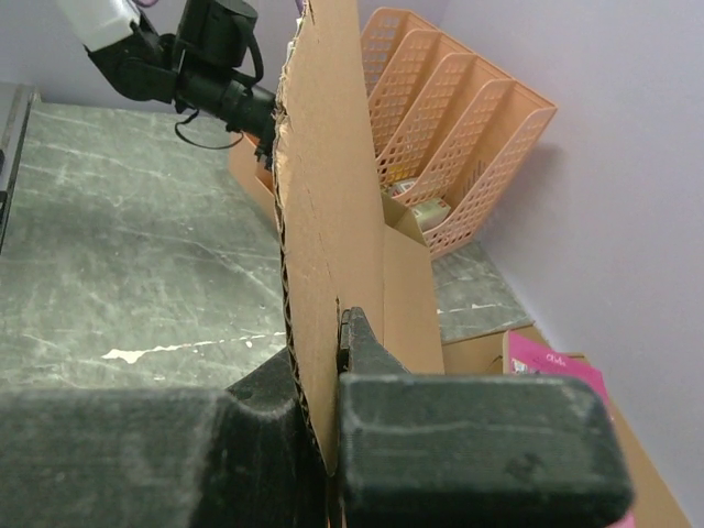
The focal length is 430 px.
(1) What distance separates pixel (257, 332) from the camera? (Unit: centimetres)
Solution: 52.5
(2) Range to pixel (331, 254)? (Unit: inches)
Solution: 4.7
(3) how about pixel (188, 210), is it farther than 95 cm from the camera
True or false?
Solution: false
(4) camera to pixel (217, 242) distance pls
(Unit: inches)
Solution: 23.9
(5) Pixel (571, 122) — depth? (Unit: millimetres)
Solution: 647
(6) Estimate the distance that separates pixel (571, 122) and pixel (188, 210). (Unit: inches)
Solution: 23.1
